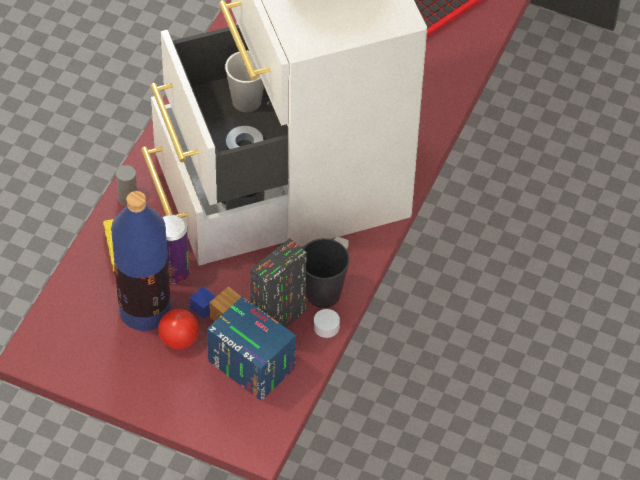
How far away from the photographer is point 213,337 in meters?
3.711

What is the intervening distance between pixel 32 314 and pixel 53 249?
1.155 metres

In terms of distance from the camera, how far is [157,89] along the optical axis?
3.803 meters

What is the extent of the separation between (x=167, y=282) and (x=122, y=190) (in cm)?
25.4

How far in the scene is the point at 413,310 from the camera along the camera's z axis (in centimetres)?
490.3

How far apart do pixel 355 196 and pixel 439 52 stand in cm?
45.7

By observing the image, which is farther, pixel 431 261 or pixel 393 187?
pixel 431 261

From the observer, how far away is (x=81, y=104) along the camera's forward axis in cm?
522.3

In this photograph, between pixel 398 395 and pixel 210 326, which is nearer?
pixel 210 326

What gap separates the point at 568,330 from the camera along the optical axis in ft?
16.007

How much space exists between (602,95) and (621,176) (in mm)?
238

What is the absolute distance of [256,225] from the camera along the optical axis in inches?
151.83

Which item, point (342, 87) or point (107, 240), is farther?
point (107, 240)

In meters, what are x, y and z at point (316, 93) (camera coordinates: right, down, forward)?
(-0.006, -0.232, 3.604)

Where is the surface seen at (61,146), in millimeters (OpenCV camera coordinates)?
(-586, -212, 5150)

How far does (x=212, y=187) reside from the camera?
146.71 inches

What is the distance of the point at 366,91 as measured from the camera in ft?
11.953
